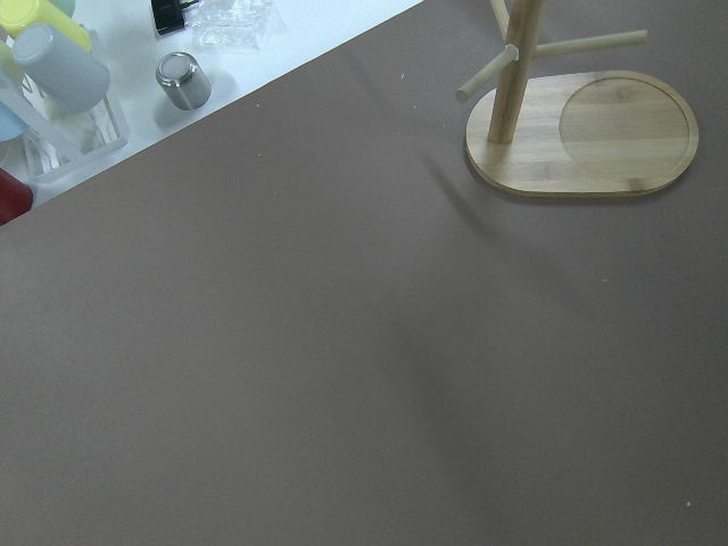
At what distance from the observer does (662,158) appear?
19.70 inches

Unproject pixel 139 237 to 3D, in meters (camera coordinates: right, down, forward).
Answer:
(-0.232, -0.040, 0.545)

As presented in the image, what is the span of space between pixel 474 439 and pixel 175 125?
0.552m

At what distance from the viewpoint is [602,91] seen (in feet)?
1.741

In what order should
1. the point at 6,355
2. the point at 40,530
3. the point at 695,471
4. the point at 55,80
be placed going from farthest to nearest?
the point at 55,80 > the point at 6,355 > the point at 40,530 > the point at 695,471

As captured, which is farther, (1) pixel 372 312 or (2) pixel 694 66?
(2) pixel 694 66

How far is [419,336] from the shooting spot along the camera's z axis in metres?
0.478

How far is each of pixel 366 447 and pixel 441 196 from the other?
247 millimetres

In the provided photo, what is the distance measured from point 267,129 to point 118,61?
0.344 meters

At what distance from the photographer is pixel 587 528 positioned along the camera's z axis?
0.413 m

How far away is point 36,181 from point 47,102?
0.110 m

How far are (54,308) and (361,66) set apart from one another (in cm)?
40.9

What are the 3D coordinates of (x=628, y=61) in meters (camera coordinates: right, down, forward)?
(0.274, -0.222, 0.547)

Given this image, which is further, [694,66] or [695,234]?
[694,66]

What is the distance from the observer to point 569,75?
0.541 meters

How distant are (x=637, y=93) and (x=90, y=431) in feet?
2.021

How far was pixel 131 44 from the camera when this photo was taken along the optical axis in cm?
76.5

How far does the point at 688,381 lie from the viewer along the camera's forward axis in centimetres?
44.0

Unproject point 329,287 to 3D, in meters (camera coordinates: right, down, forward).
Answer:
(-0.034, 0.011, 0.504)

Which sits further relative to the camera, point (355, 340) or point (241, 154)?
point (241, 154)

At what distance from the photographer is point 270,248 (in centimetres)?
52.4

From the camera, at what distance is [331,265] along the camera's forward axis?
0.511 metres

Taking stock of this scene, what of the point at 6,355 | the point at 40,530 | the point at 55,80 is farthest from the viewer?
the point at 55,80
